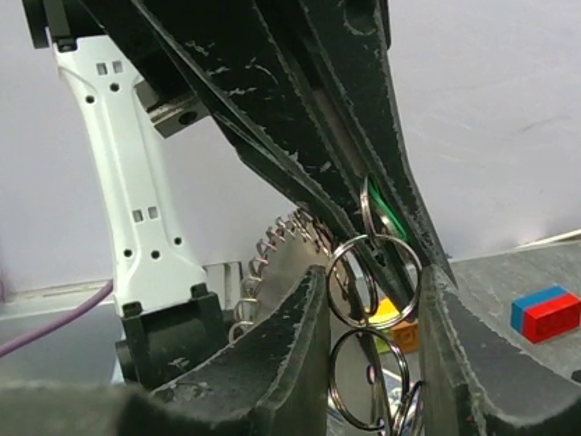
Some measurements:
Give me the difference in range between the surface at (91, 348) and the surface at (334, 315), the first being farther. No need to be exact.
About 54 cm further away.
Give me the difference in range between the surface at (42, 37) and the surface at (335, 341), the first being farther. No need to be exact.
About 29 cm further away.
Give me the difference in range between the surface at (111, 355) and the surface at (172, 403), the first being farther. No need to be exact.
About 59 cm further away.
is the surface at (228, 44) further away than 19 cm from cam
nope
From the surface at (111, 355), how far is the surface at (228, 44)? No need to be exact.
approx 59 cm
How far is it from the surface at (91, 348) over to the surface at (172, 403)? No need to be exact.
Somewhere around 65 cm.
